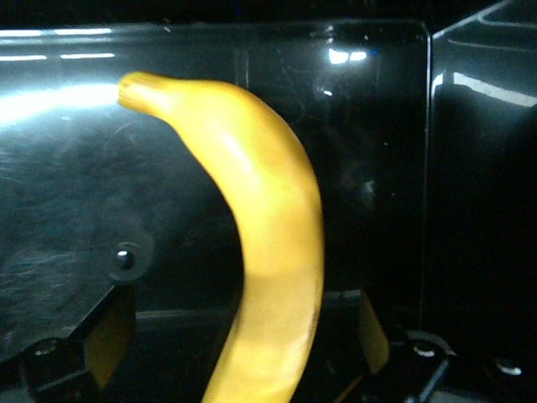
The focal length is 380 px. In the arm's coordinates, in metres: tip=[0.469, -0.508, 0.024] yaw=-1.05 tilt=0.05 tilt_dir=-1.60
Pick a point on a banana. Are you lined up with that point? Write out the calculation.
Banana: at (247, 150)
Where the gripper would land: (248, 314)
Offset right in the picture ≈ 0.003 m
Offset up in the picture ≈ 0.071 m
Picture right, in the arm's axes = (cos(yaw), sin(yaw)) = (cos(-1.05), sin(-1.05)) = (0.498, -0.867)
Picture up, in the arm's axes = (-sin(yaw), cos(yaw)) = (0.867, 0.498)
Move = offset right × picture right + offset up × picture up = 0.003 × (0.498, -0.867) + 0.071 × (0.867, 0.498) = (0.063, 0.033) m
Target = tip + move = (0.469, -0.508) + (0.063, 0.033) = (0.532, -0.475) m
Distance to move = √(0.063² + 0.033²) = 0.071 m
Lined up (within 0.02 m)? 0.071 ≥ 0.02, so no
